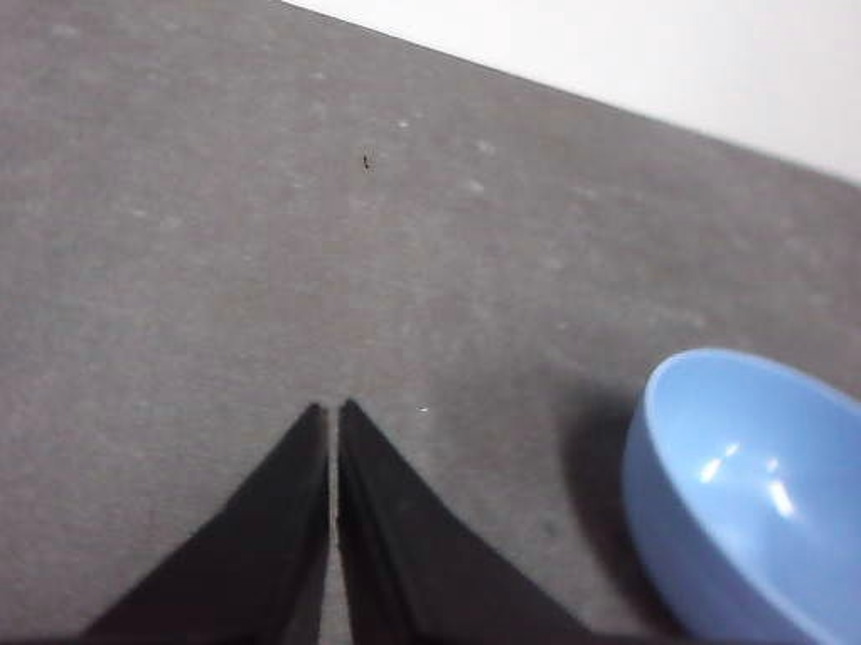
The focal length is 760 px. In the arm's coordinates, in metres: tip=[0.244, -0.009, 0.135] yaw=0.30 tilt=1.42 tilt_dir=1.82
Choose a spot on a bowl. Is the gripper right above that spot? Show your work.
Bowl: at (752, 495)
Spot straight below the gripper: below the image
Offset right in the image ≈ 0.206 m
Offset up in the image ≈ 0.127 m
Image right, in the arm's axes = (cos(yaw), sin(yaw)) = (cos(0.30), sin(0.30)) = (0.955, 0.296)
Image up, in the arm's axes = (-sin(yaw), cos(yaw)) = (-0.296, 0.955)
Move = offset right × image right + offset up × image up = 0.206 × (0.955, 0.296) + 0.127 × (-0.296, 0.955) = (0.159, 0.182) m
New position = tip + move = (0.244, -0.009) + (0.159, 0.182) = (0.403, 0.173) m
Distance to move = √(0.159² + 0.182²) = 0.242 m
Lined up (within 0.02 m)? 0.242 ≥ 0.02, so no
